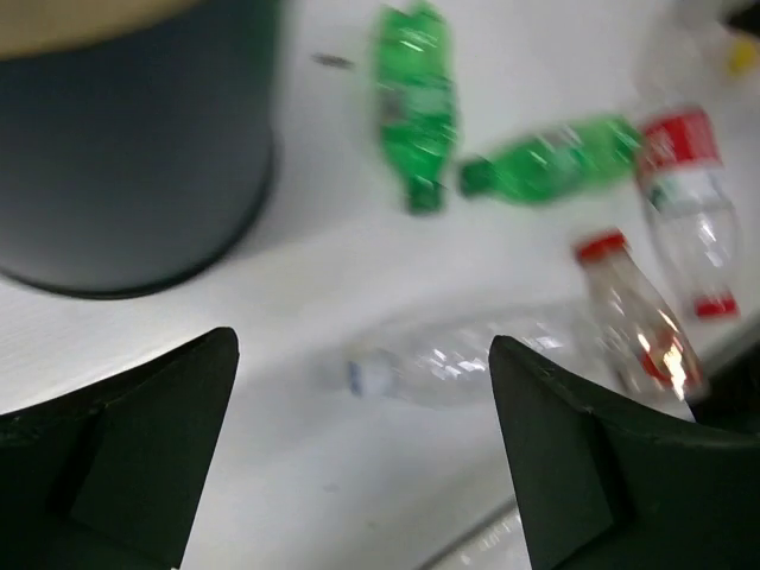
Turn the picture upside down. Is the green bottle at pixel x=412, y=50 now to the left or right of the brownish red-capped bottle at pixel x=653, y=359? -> Right.
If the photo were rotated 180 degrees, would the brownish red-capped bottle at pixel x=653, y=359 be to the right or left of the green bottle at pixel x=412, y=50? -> Left.
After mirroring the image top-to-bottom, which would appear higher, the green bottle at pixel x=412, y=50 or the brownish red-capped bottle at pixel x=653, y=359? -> The brownish red-capped bottle.
